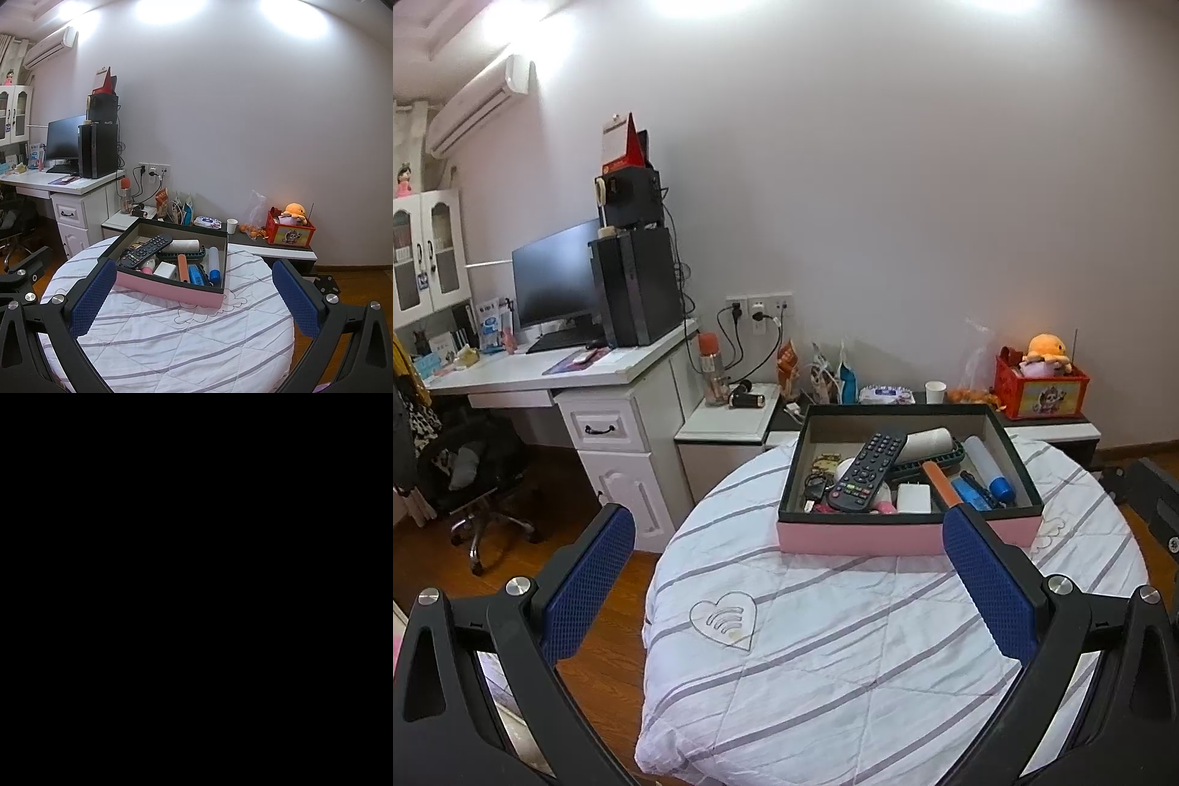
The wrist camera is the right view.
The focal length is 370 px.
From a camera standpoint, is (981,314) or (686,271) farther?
(686,271)

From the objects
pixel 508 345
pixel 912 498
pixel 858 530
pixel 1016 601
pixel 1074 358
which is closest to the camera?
pixel 1016 601

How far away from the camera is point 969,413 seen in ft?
1.658

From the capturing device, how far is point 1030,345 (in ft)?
3.642

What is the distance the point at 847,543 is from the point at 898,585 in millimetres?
68

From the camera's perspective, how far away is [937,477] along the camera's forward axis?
16.24 inches

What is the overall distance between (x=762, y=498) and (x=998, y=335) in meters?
1.132

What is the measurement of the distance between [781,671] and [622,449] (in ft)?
2.979

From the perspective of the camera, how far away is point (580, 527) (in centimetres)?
133.7

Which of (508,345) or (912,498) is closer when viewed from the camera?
(912,498)

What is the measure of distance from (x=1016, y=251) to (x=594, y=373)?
1.403 meters

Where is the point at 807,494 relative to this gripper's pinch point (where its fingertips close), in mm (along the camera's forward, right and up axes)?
(299, 27, -83)

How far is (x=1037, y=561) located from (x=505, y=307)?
7.089ft

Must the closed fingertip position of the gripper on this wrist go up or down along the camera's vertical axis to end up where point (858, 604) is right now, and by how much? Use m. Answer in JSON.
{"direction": "down", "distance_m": 0.156}

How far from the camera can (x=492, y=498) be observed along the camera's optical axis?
4.043 ft

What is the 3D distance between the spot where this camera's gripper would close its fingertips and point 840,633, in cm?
22.6

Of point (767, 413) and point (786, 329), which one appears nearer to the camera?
point (767, 413)

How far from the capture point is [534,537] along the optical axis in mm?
1250

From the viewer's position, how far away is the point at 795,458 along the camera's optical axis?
442 mm

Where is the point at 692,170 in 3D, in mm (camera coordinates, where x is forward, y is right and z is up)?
(1139, -335, 802)

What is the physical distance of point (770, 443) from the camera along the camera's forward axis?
44.99 inches

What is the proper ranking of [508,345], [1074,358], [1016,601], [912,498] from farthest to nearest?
[508,345] > [1074,358] > [912,498] > [1016,601]

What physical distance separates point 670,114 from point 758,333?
929 mm

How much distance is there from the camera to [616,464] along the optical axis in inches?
41.09

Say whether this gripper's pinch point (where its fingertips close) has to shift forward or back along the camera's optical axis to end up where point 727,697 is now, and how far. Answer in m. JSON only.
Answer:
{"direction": "forward", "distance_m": 0.088}

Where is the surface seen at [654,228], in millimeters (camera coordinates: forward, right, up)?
(1095, -434, 546)

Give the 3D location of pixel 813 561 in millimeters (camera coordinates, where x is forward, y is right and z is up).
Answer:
(354, 28, -171)
